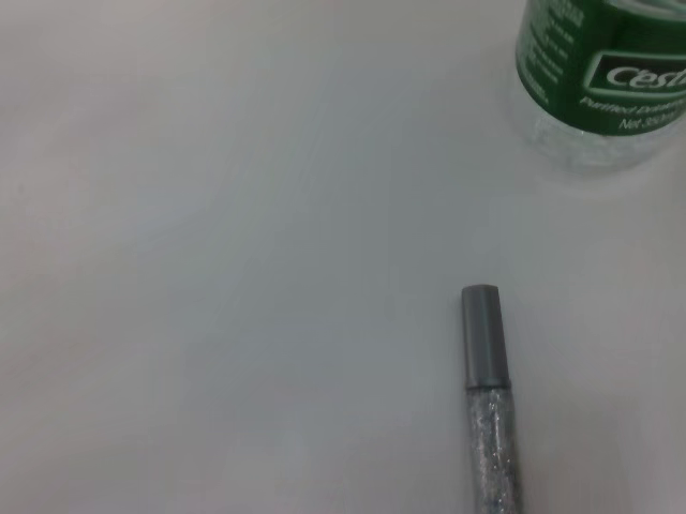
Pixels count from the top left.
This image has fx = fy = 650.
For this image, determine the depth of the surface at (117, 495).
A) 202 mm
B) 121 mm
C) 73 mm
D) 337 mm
A

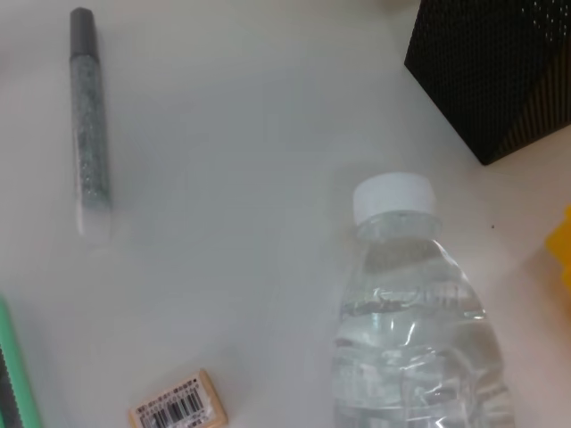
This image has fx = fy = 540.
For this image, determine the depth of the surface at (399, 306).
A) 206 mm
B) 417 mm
A

